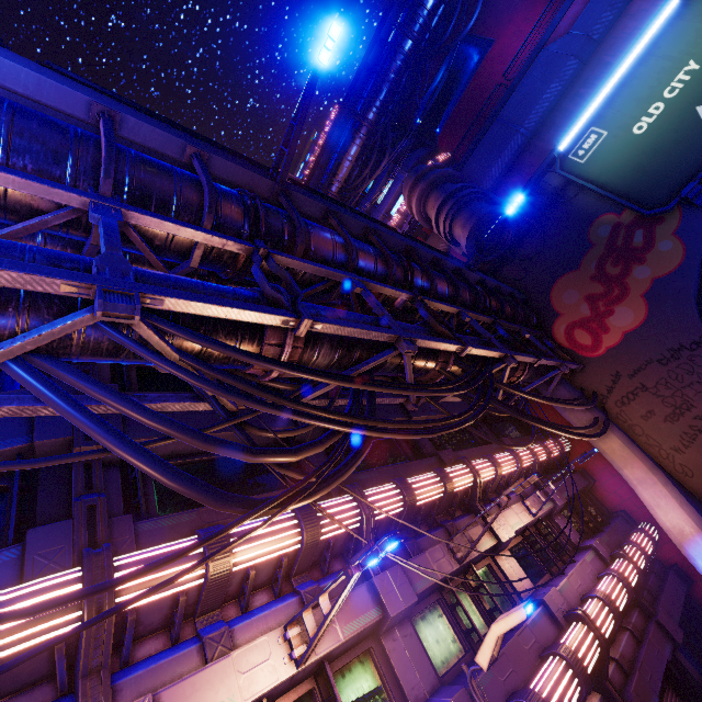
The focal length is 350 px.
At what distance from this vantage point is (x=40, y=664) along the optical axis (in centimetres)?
441

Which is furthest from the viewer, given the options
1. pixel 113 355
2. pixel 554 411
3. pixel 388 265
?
pixel 554 411

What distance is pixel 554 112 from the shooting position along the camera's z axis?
20125 millimetres

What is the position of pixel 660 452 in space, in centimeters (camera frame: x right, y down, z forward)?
(1252, 410, 1418)

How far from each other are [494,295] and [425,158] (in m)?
29.5

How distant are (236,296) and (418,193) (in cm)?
1753

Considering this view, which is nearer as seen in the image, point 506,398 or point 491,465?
point 491,465

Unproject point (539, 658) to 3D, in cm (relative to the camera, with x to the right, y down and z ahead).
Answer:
(433, 708, 808)

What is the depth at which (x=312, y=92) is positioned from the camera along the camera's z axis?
7738 millimetres

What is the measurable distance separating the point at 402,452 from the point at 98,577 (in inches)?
367

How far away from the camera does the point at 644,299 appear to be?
1493cm

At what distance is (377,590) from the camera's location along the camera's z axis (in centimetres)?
720

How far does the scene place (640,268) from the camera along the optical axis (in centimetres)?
1512

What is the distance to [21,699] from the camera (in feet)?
14.3

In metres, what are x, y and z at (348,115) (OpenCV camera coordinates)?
(-0.30, -25.72, 38.38)

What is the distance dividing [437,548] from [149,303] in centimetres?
873

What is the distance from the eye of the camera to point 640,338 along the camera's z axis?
14938mm

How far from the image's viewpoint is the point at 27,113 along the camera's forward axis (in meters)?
4.92

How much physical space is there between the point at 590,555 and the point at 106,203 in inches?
664

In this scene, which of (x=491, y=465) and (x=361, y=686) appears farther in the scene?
(x=491, y=465)

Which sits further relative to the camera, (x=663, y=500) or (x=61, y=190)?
(x=663, y=500)

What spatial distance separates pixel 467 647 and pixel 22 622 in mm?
8408

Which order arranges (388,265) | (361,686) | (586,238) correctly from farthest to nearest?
(586,238), (388,265), (361,686)
